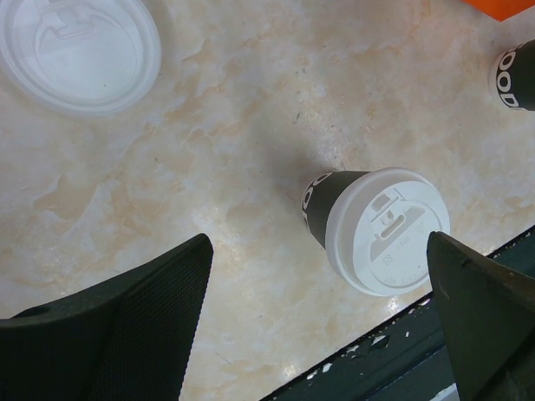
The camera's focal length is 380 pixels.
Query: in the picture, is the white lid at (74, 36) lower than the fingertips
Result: no
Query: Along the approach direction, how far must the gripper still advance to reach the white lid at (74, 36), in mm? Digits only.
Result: 155
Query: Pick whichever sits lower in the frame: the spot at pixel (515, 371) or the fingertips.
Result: the spot at pixel (515, 371)
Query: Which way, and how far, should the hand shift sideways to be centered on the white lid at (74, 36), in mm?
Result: left: 162
